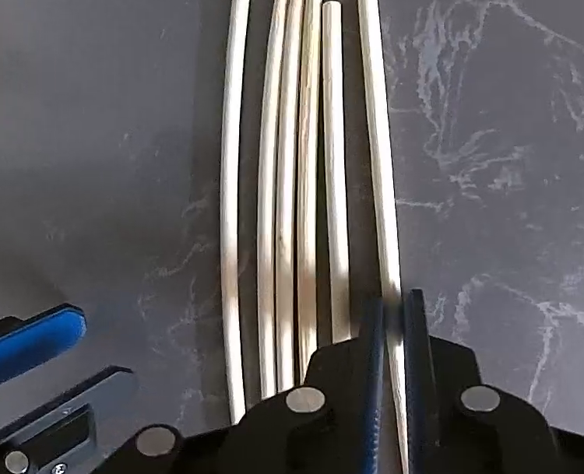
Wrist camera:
Operator: How far into the scene is the point at <159, 204>, counting from the camera, in centimeters? Roughly is fine. Return JSON.
Robot: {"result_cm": 14}
Operator: What's the distance from my viewpoint to the point at <314, 246>, in centimeters? Roughly is fine. Return JSON.
Robot: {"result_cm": 13}
Operator: dist the point at <159, 204> to the point at <314, 246>, in centimeters? Roughly is fine. Return JSON.
Robot: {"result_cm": 5}
Operator: What's the range from the camera to the point at <451, 197>, in centimeters? Roughly is fine. Return JSON.
Robot: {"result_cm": 12}
Operator: What's the depth of the point at <529, 447> in this frame, in centimeters? Roughly is fine. Return JSON.
Robot: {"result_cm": 6}
Operator: Depth of the point at <290, 296> from the viewer, in centimeters? Roughly is fine. Return JSON.
Robot: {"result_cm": 13}
